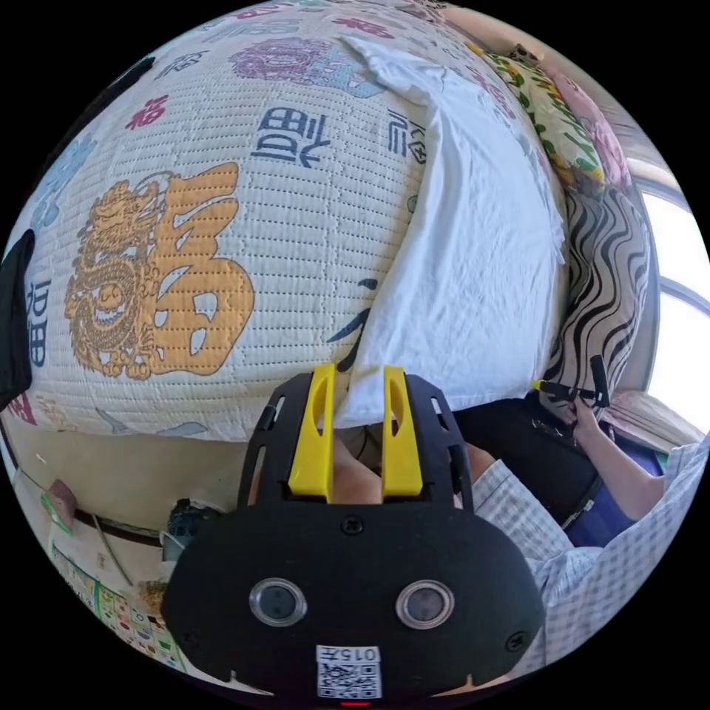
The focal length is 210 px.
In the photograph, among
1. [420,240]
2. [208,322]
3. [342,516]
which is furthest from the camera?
[420,240]

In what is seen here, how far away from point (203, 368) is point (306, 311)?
95 mm

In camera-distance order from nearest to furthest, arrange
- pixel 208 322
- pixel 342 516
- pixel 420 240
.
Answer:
pixel 342 516 → pixel 208 322 → pixel 420 240

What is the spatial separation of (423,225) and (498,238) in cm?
16.7

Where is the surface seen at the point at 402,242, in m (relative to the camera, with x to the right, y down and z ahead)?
(0.042, -0.118, 0.181)

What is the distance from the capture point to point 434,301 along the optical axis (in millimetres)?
210

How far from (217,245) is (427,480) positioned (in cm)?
18.7

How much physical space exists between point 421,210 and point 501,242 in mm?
174

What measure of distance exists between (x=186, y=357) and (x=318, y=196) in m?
0.164

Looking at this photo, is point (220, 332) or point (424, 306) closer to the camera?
point (220, 332)

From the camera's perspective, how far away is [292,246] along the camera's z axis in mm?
141

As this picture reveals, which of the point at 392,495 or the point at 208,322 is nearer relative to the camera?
the point at 392,495

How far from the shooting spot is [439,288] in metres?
0.207

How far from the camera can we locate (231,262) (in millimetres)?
125

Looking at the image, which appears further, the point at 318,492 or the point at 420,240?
the point at 420,240

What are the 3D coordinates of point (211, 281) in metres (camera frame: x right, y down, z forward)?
(-0.107, -0.060, 0.122)

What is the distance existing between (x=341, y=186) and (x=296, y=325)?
4.99 inches

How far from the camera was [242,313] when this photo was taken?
0.458ft

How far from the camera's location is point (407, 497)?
6.1 centimetres

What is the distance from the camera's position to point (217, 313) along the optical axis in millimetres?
130

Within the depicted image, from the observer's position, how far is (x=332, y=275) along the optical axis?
163 millimetres

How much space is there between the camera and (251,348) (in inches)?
5.89

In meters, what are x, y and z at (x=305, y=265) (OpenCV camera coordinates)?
(-0.042, -0.078, 0.151)
